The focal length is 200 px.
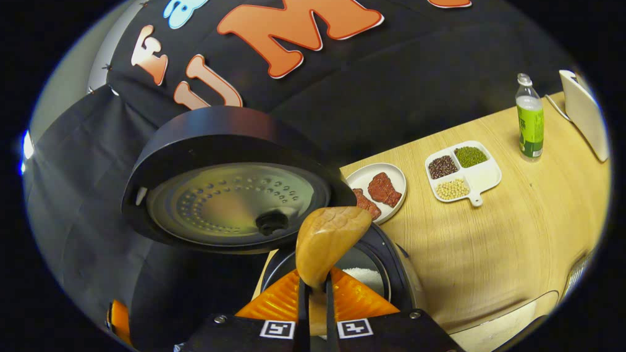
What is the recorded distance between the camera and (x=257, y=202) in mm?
180

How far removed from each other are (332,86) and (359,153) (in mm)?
270

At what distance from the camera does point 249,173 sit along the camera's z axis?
5.68 inches

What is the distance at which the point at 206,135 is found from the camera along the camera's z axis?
0.087m

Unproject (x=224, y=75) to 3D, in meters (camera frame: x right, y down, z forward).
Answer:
(-0.283, -0.367, 0.507)

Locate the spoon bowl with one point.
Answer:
(331,243)

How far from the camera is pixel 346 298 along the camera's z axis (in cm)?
9.0

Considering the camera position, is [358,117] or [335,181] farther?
[358,117]

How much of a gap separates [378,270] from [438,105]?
509 mm

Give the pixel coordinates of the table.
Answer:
[509, 243]

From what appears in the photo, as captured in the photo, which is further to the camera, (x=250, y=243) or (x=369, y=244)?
(x=250, y=243)

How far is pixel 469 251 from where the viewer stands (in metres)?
0.224

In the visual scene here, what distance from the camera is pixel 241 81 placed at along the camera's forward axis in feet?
1.706

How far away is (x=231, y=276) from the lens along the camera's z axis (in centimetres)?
88.3

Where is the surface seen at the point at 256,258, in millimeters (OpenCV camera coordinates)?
(-316, 524, 989)

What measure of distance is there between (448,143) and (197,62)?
81.7cm

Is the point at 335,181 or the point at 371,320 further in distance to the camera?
the point at 335,181

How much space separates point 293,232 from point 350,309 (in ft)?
0.581

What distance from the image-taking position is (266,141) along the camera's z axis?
10.2cm
